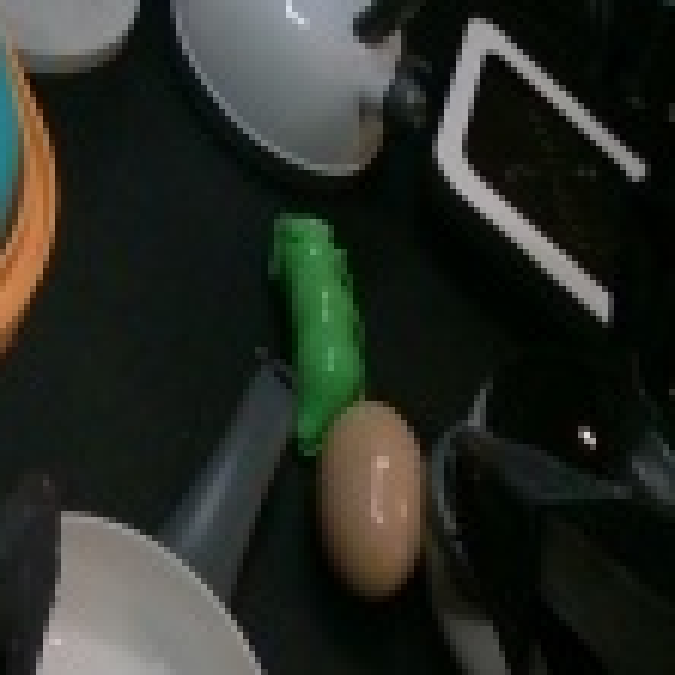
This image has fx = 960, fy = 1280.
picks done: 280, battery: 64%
### From the camera, how far is the spot near 307,27? [cm] Format: JSON
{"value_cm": 44.5}

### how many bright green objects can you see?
there's one bright green object.

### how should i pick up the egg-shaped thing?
grip it gently around its middle, since it's smooth and could roll or slip.

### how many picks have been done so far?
280 picks

### Give the depth of the spot at pixel 592,209 relative to the camera. [cm] Format: JSON
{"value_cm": 55.6}

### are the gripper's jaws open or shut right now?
hard to tell from this view

### Give me the range from the camera to the spot at pixel 392,63. [cm] Format: JSON
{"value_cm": 47.6}

